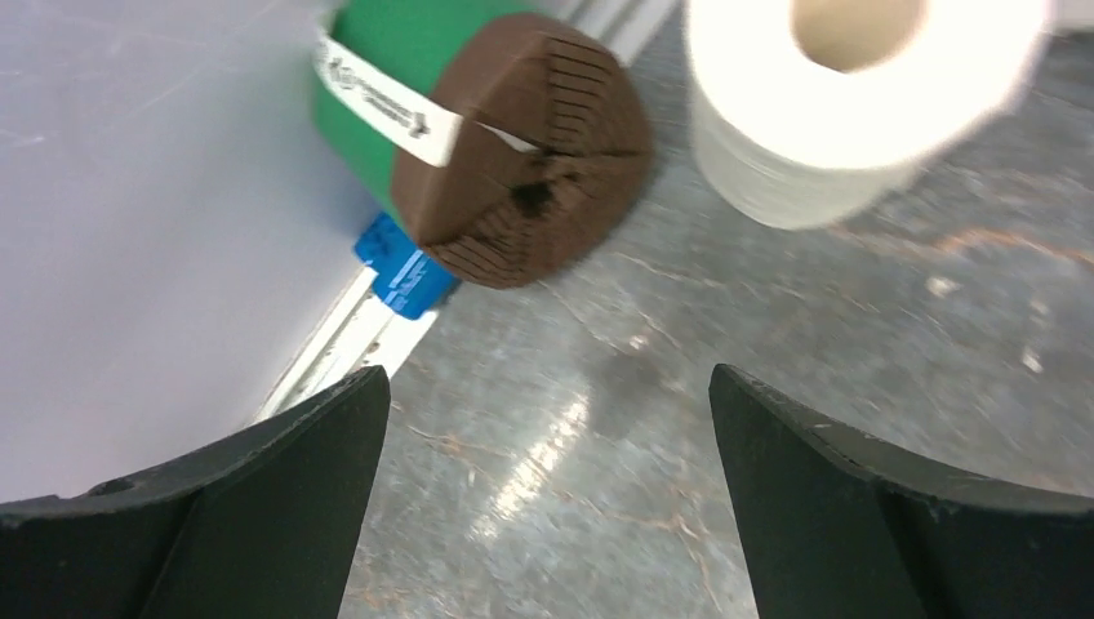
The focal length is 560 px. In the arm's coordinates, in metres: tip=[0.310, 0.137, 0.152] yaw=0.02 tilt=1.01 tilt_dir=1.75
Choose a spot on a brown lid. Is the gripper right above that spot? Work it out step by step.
Brown lid: at (516, 155)
Where the gripper would land: (617, 376)
Offset right in the image ~ -0.022 m
Offset up in the image ~ 0.082 m
Image right, in the arm's axes = (cos(yaw), sin(yaw)) = (cos(0.02), sin(0.02)) = (1.000, 0.020)
Image up, in the arm's axes = (-sin(yaw), cos(yaw)) = (-0.020, 1.000)
Move = offset right * image right + offset up * image up = -0.022 * (1.000, 0.020) + 0.082 * (-0.020, 1.000) = (-0.024, 0.082) m
New position = tip + move = (0.310, 0.137) + (-0.024, 0.082) = (0.286, 0.219) m
Length of the move = sqrt((-0.024)**2 + 0.082**2) = 0.085 m
Lined up (within 0.02 m)? 0.085 >= 0.02, so no
